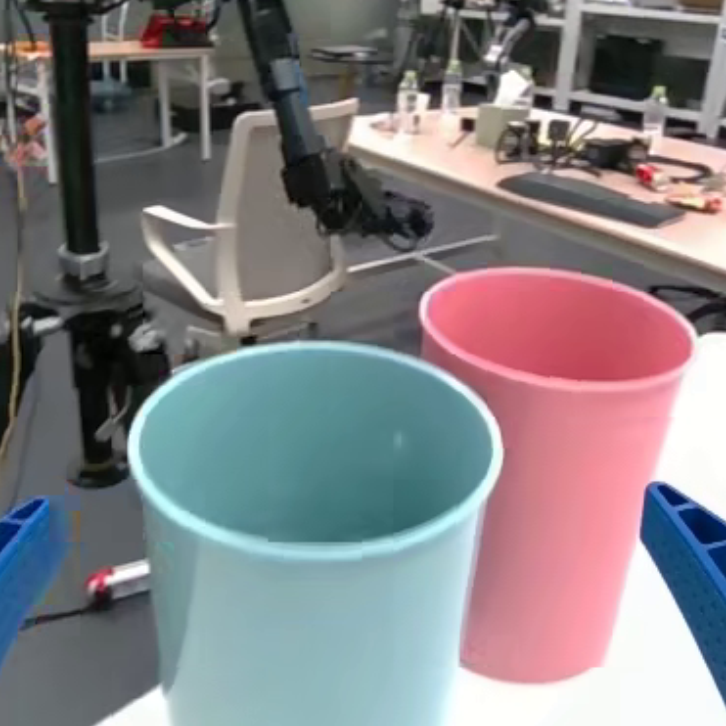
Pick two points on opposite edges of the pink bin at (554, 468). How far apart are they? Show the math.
Physical size: about 26.2 cm
Opposite edges: (549, 270), (593, 667)
Size in the image = sqrt((593 - 549)^2 + (667 - 270)^2) = 399 px
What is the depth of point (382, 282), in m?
3.416
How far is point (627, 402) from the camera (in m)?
0.395
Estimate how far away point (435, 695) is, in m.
0.340
